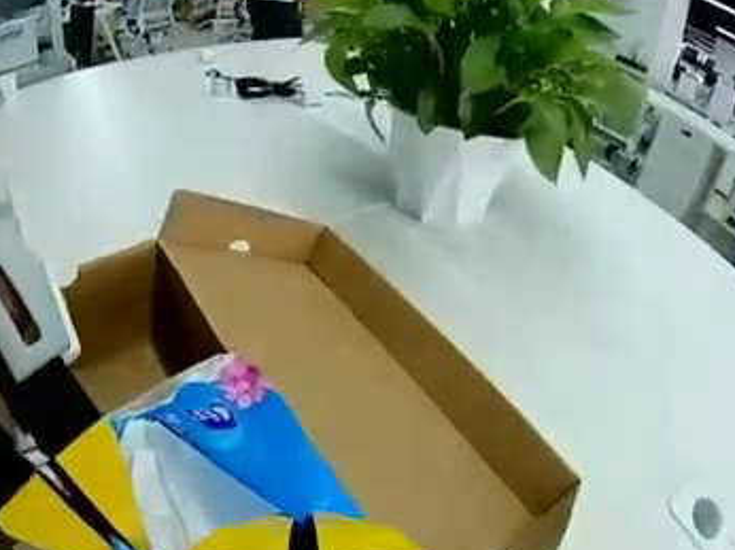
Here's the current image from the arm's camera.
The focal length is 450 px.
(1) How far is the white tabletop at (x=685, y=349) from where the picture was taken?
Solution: Estimated at 434 mm.
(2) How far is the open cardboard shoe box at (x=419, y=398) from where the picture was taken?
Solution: Estimated at 308 mm.
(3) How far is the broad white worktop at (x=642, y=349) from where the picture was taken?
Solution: Estimated at 421 mm.
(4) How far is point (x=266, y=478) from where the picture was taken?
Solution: Estimated at 128 mm.
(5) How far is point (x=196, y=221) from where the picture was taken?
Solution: Estimated at 314 mm.
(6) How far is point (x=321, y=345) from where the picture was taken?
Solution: Estimated at 298 mm.
